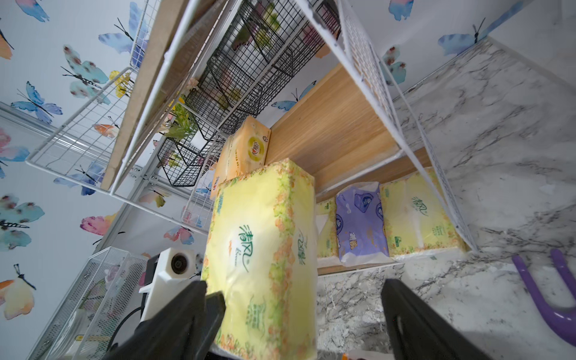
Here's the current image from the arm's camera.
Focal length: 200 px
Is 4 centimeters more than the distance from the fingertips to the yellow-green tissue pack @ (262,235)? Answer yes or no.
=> no
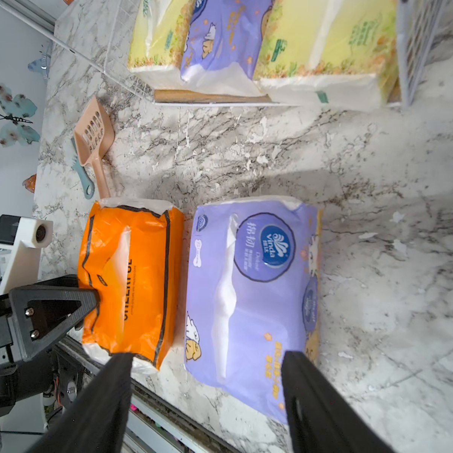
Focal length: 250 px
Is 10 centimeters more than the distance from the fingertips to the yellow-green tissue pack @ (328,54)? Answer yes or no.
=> no
